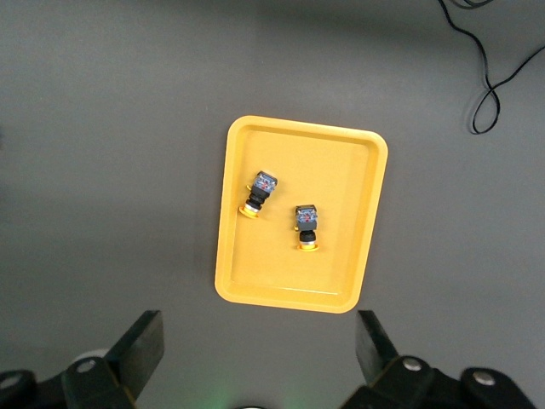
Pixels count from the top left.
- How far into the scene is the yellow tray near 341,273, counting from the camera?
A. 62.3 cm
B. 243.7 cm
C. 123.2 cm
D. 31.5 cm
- A
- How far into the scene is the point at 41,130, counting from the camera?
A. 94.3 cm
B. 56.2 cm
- B
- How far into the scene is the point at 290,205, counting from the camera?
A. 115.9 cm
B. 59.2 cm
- B
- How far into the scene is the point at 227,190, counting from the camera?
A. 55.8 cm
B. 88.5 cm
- A
